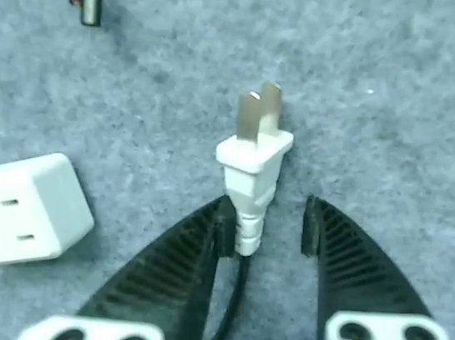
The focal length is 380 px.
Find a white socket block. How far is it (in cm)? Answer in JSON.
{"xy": [38, 214], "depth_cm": 13.0}
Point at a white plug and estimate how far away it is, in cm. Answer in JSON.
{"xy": [251, 154], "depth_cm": 11.6}
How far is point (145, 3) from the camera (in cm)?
12.3
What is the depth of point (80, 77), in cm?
13.4
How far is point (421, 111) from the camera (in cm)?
12.1
